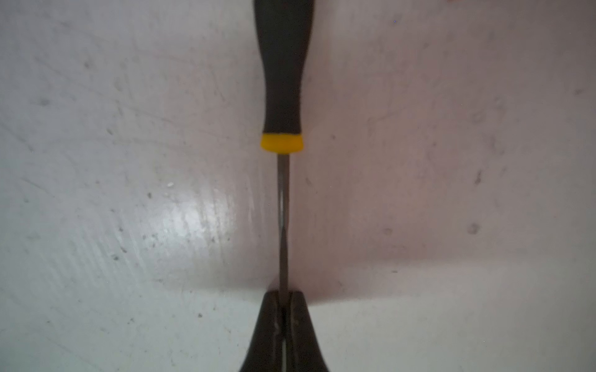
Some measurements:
From the camera's viewpoint, the farther of the spot at (110, 252) and the spot at (467, 342) is the spot at (467, 342).
From the camera's viewpoint, the farther of the spot at (72, 183) and the spot at (185, 360) is the spot at (185, 360).
From the camera's viewpoint, the farther of the spot at (466, 265) and the spot at (493, 42) is the spot at (466, 265).
The range from the camera to the spot at (122, 193) is 8 cm.
A straight line from the spot at (185, 360) to the spot at (493, 42) would be 18 cm long.
